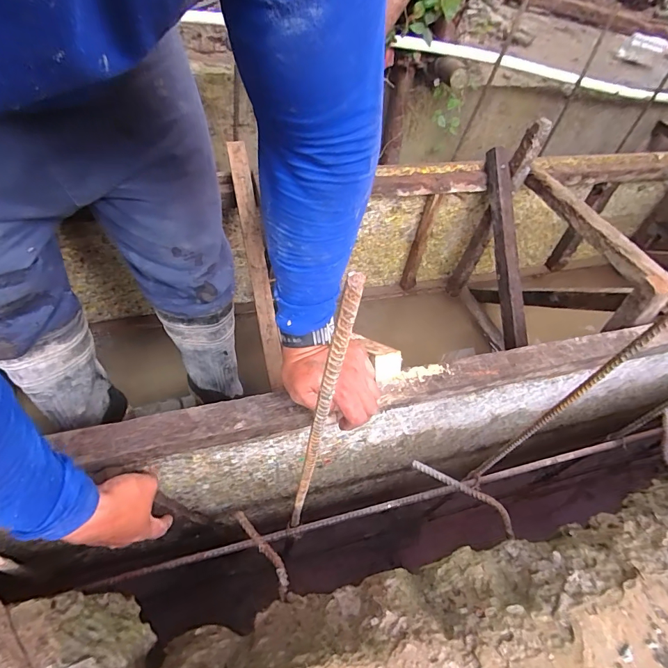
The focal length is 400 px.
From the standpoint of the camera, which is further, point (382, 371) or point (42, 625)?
point (382, 371)

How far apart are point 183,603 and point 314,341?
0.581 meters

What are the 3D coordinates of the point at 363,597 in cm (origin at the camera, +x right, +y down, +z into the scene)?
(3.1, 27.7, 41.8)

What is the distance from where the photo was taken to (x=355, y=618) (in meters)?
0.393

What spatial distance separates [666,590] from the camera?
0.384 metres

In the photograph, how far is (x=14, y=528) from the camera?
0.339 metres

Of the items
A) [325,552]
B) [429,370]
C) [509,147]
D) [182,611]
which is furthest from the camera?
[509,147]

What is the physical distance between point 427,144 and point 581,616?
103.8cm

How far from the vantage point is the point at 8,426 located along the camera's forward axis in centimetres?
32.4

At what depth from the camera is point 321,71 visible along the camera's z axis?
0.268m

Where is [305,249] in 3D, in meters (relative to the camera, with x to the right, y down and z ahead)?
(-0.029, -0.087, 0.408)

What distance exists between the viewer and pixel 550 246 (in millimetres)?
1321

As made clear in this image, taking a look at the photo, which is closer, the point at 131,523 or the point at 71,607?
the point at 71,607

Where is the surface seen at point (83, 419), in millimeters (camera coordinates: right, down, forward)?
(-511, 174, 811)

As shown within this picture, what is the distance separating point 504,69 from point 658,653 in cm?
117.6

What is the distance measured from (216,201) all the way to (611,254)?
0.757m

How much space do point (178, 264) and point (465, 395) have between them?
496mm

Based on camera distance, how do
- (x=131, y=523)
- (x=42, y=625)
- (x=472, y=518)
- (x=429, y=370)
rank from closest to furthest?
1. (x=42, y=625)
2. (x=131, y=523)
3. (x=429, y=370)
4. (x=472, y=518)

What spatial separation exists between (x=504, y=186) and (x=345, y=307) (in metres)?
0.932

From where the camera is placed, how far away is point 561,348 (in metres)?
0.648

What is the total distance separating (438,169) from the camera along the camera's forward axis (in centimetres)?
99.4

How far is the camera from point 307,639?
37.2 cm

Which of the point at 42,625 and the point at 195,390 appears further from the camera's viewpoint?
the point at 195,390
